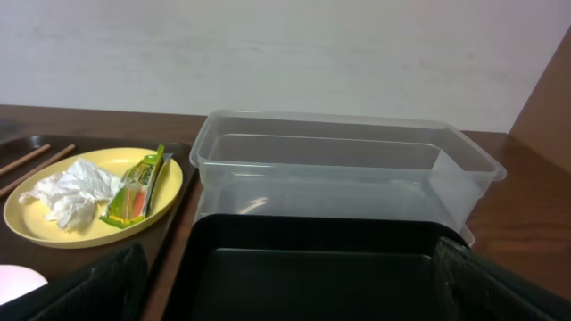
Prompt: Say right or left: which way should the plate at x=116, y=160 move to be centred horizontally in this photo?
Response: Right.

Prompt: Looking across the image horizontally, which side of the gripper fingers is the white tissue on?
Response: Left.

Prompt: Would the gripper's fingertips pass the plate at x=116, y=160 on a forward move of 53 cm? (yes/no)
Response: Yes.

